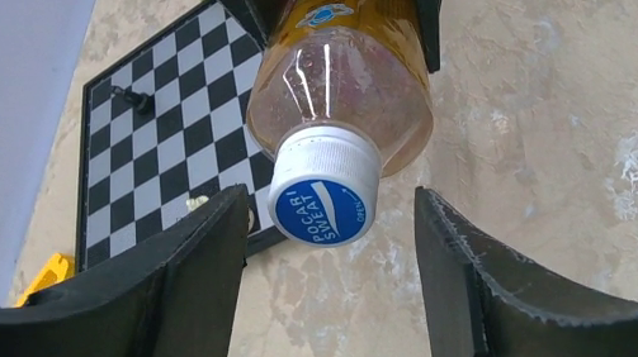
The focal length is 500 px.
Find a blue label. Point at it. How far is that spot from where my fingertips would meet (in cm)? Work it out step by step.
Where the fingertips would meet: at (329, 202), depth ≈ 14.8 cm
Blue label: at (321, 212), depth ≈ 13.2 cm
Ahead = object depth - fingertip depth = 13.2 - 14.8 = -1.6 cm
Right of the fingertips ≈ -0.1 cm
Down from the fingertips ≈ 0.0 cm
Straight-line distance = √(ahead² + right² + down²) = √((-1.6)² + (-0.1)² + 0.0²) = 1.6 cm
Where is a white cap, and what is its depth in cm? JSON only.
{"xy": [327, 172], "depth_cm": 12.7}
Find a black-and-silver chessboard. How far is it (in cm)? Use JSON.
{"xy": [159, 160], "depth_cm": 49.9}
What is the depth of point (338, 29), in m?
0.156
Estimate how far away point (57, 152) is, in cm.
63.5
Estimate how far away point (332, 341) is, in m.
0.362
